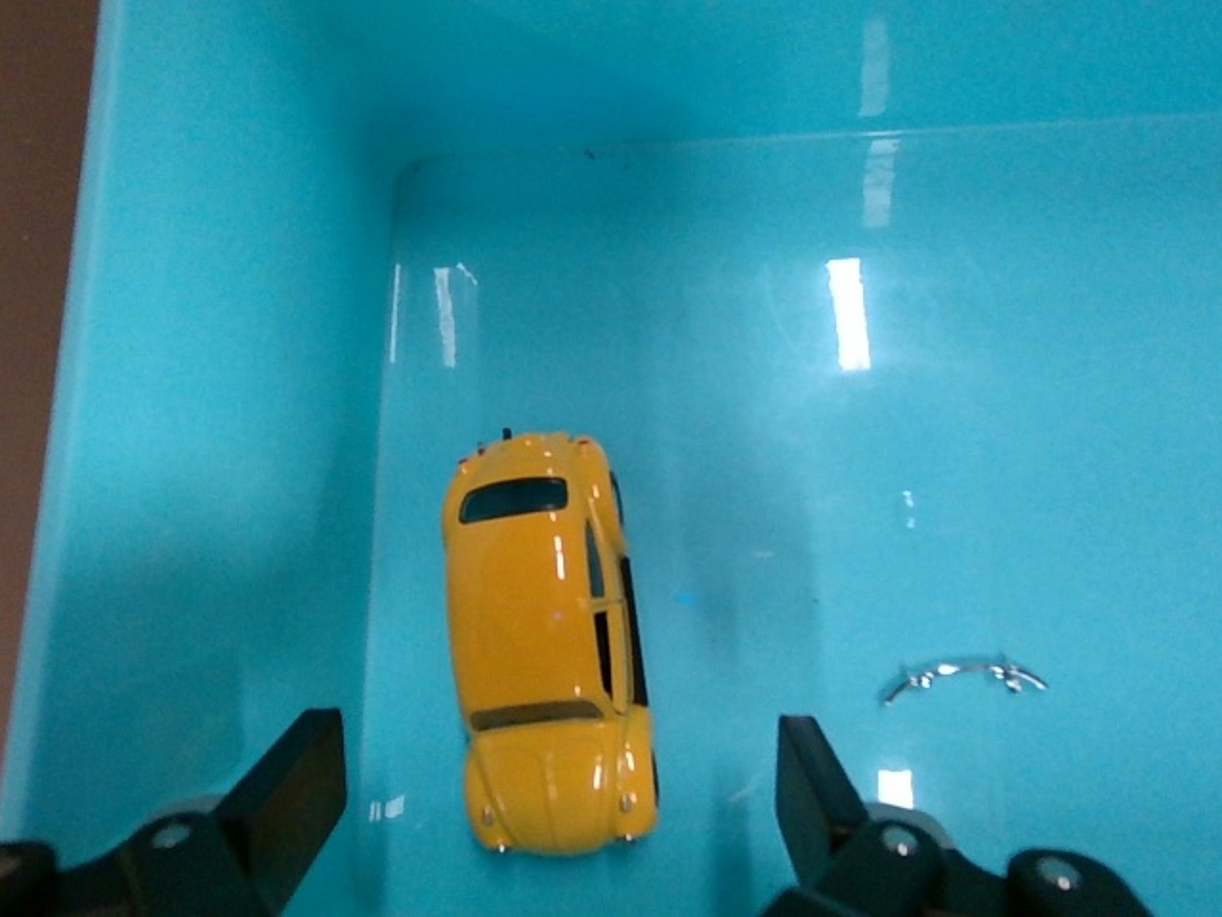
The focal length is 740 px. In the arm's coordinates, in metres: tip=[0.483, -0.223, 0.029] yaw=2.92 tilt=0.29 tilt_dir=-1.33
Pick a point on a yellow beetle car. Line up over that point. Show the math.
Yellow beetle car: at (545, 635)
Where the gripper would land: (569, 727)
Error right in the picture ~ -0.005 m
Error up in the picture ~ 0.020 m
Picture right, in the arm's axes = (cos(yaw), sin(yaw)) = (cos(2.92), sin(2.92)) = (-0.976, 0.220)
Picture up, in the arm's axes = (-sin(yaw), cos(yaw)) = (-0.220, -0.976)
Move = error right * picture right + error up * picture up = -0.005 * (-0.976, 0.220) + 0.020 * (-0.220, -0.976) = (0.000, -0.021) m
Goal = tip + move = (0.483, -0.223) + (0.000, -0.021) = (0.483, -0.244) m
Length of the move = sqrt(0.000**2 + (-0.021)**2) = 0.021 m
Already lined up (within 0.02 m)? 0.021 >= 0.02, so no
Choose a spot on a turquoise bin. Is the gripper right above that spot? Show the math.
Turquoise bin: at (863, 272)
Where the gripper would land: (569, 727)
Error right in the picture ~ 0.078 m
Error up in the picture ~ 0.117 m
Picture right, in the arm's axes = (cos(yaw), sin(yaw)) = (cos(2.92), sin(2.92)) = (-0.976, 0.220)
Picture up, in the arm's axes = (-sin(yaw), cos(yaw)) = (-0.220, -0.976)
Move = error right * picture right + error up * picture up = 0.078 * (-0.976, 0.220) + 0.117 * (-0.220, -0.976) = (-0.102, -0.097) m
Goal = tip + move = (0.483, -0.223) + (-0.102, -0.097) = (0.381, -0.320) m
Length of the move = sqrt((-0.102)**2 + (-0.097)**2) = 0.141 m
Lined up (within 0.02 m)? 0.141 >= 0.02, so no
